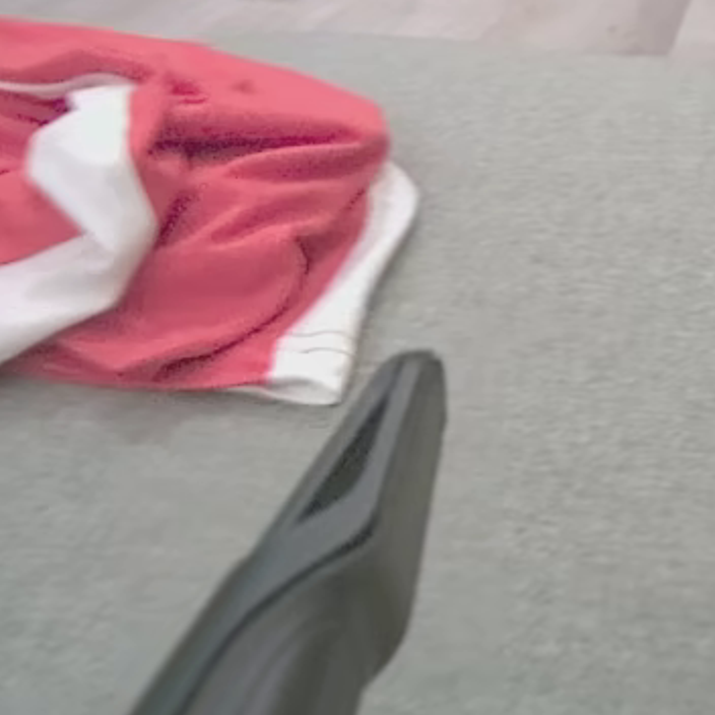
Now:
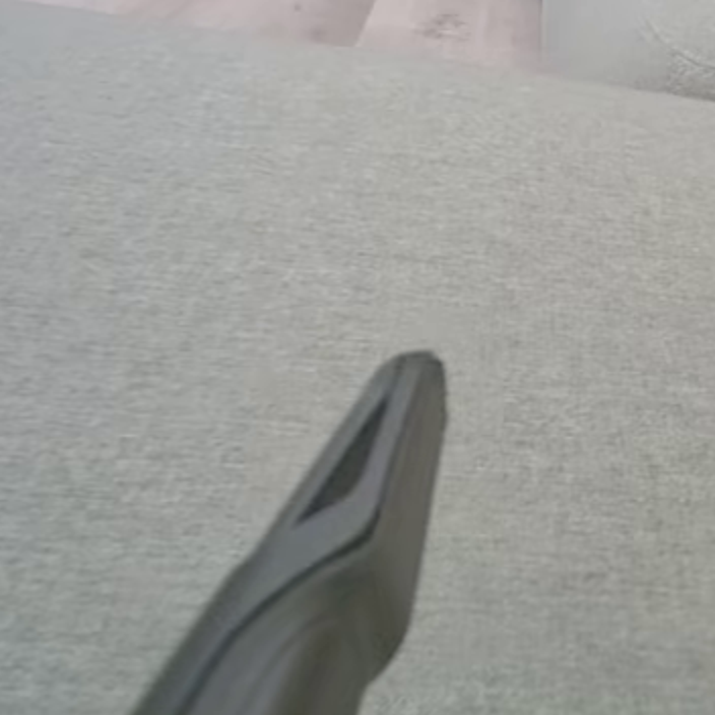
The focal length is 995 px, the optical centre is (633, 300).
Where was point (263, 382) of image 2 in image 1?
[705, 378]
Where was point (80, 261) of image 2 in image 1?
[528, 266]
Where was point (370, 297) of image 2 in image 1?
out of view
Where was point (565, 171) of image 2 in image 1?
out of view
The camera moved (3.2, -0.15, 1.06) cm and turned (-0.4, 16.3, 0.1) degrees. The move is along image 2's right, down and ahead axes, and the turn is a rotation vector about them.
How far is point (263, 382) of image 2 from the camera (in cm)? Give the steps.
Match in image 1: (705, 378)
Lens distortion: small
Without the rotation = (705, 378) rotated by (0.4, -16.3, -0.1) degrees = (419, 373)
Shift in x = 419 - 263 = 156 px
Pixels from centre = 419 - 633 = -214 px
Depth = (focal length × move right - pixels from centre × move ahead) / shift = (995 × 3.2 - (-214) × 1.06) / 156 = (3184 - (-226.84)) / 156 = 3410.84 / 156 = 21.9 cm
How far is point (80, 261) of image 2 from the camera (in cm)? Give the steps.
Match in image 1: (528, 266)
Lens distortion: small
Without the rotation = (528, 266) rotated by (0.4, -16.3, -0.1) degrees = (224, 257)
Shift in x = 224 - 80 = 144 px
Pixels from centre = 224 - 633 = -409 px
Depth = (focal length × move right - pixels from centre × move ahead) / shift = (995 × 3.2 - (-409) × 1.06) / 144 = (3184 - (-433.54)) / 144 = 3617.54 / 144 = 25.1 cm
